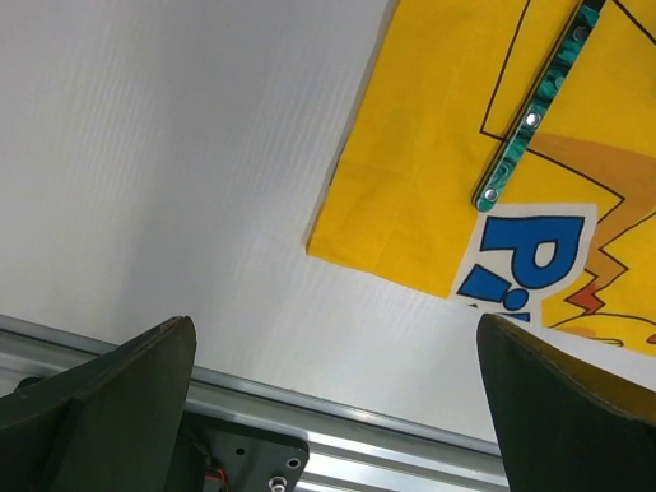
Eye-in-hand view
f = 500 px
the spot at <195, 203> depth estimate	0.283 m
lens-to-spot at <559, 196> distance	0.300 m
farther from viewpoint the spot at <545, 416> vs the spot at <94, 311>	the spot at <94, 311>
distance between the spot at <94, 311> and the spot at <196, 230>	0.085 m
